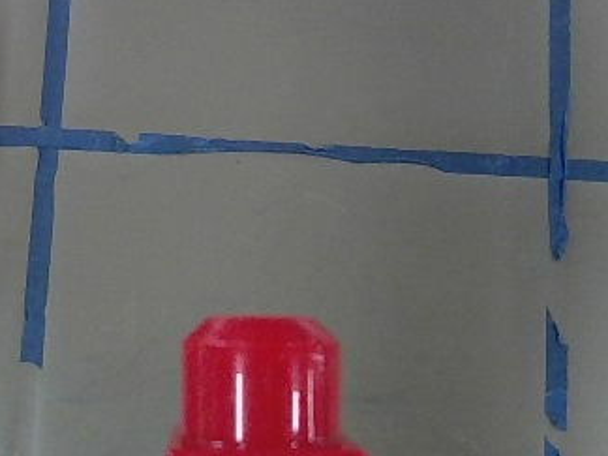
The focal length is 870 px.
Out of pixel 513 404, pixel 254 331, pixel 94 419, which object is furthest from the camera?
pixel 513 404

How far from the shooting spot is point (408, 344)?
1.325 feet

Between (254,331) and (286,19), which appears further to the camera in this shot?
(286,19)

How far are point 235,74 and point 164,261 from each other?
0.094 m

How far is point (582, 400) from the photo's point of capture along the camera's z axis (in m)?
0.411

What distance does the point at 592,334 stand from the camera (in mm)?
416

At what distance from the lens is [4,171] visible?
39.0cm

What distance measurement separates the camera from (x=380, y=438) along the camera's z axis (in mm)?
397

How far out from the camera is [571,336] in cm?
41.4

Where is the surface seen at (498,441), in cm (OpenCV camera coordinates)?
(8.7, 9.7, 40.4)

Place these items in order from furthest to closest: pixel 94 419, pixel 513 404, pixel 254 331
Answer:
pixel 513 404 → pixel 94 419 → pixel 254 331

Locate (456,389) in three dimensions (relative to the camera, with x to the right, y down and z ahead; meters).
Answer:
(0.069, 0.073, 0.404)

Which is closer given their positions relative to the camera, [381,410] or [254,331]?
[254,331]

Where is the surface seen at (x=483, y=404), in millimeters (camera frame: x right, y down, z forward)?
(80, 80, 405)

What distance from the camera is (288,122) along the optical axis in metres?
0.409

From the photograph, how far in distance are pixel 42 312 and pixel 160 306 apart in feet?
0.177

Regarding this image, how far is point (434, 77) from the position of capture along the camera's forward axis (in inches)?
16.58

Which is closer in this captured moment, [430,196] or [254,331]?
[254,331]

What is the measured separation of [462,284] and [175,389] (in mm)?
140

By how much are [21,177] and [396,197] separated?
17.3 cm

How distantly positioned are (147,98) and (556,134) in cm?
19.1

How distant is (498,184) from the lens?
0.419 meters

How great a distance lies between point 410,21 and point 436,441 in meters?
0.195
